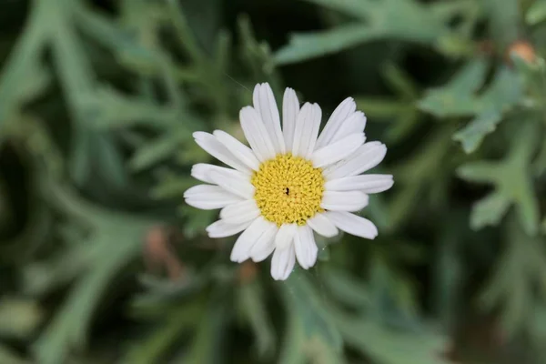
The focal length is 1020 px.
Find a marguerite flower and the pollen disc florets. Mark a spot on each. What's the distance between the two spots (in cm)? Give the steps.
Marguerite flower: pixel (288, 180), depth: about 19.8 cm
Pollen disc florets: pixel (288, 189), depth: about 19.6 cm
Difference across the image: about 0.2 cm
Depth difference = 19.8 - 19.6 = 0.2 cm
Straight-line distance = sqrt(difference across the image^2 + depth difference^2) = sqrt(0.2^2 + 0.2^2) = 0.3 cm
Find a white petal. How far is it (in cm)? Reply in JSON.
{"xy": [269, 115], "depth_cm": 19.4}
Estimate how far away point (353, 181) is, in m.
0.190
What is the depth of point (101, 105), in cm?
29.0
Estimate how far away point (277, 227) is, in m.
0.195
